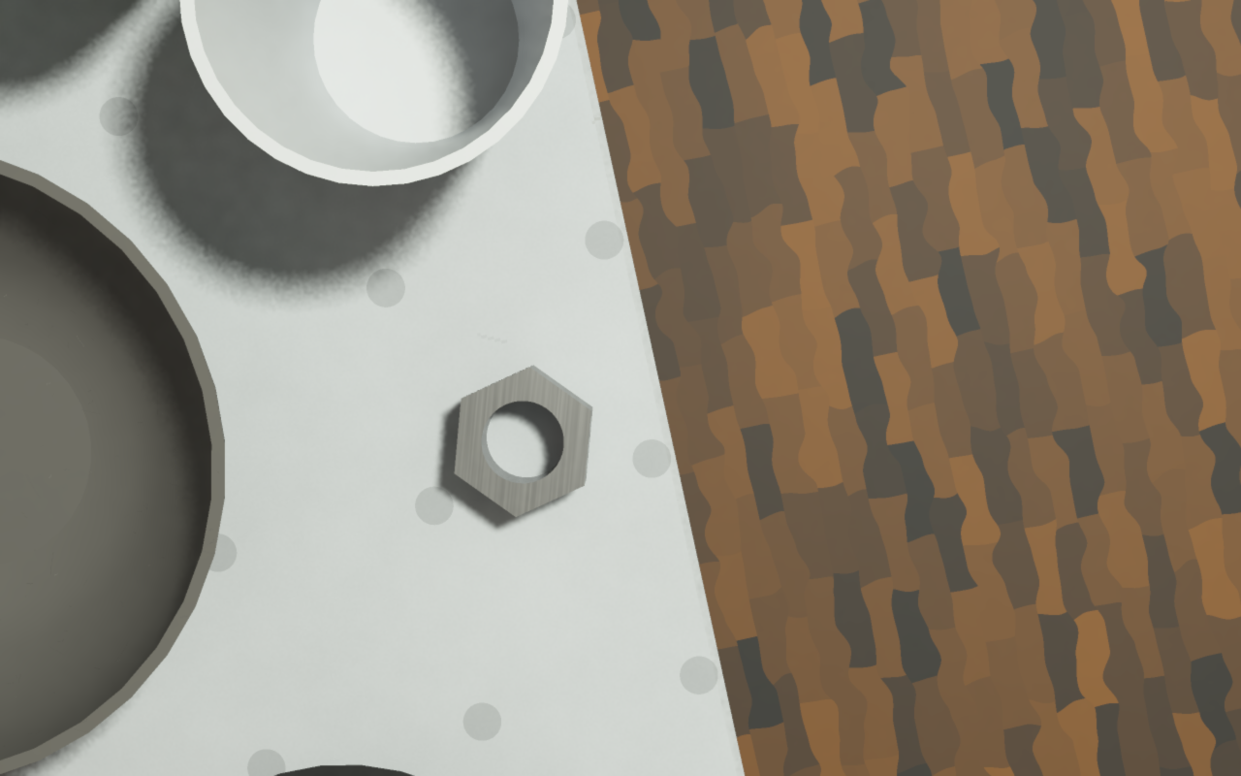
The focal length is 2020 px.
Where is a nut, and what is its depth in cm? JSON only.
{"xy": [504, 483], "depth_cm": 49.6}
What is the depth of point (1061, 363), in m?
1.28
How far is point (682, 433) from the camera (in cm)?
128.3
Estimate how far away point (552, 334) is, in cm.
51.1
